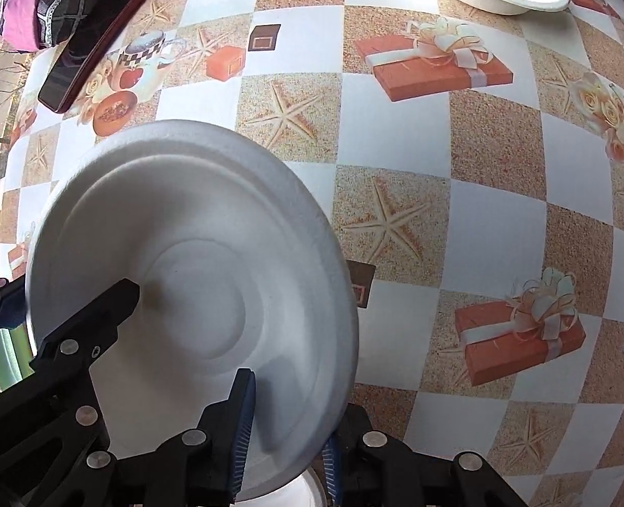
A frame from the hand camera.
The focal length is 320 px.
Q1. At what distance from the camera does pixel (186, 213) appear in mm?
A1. 115

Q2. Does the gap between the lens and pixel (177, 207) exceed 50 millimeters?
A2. yep

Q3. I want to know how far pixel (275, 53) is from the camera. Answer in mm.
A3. 173

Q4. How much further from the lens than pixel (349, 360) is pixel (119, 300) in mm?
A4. 33

